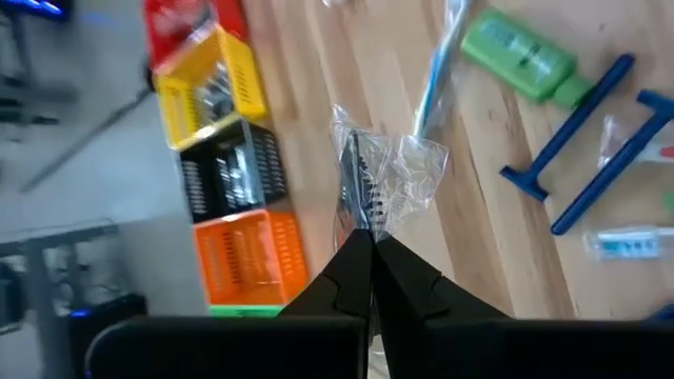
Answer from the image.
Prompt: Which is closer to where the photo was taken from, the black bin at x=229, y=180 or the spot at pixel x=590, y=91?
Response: the spot at pixel x=590, y=91

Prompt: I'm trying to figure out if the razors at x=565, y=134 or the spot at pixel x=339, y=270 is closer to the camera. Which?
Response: the spot at pixel x=339, y=270

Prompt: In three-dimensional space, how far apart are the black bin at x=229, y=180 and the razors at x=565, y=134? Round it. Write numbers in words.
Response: forty-one centimetres

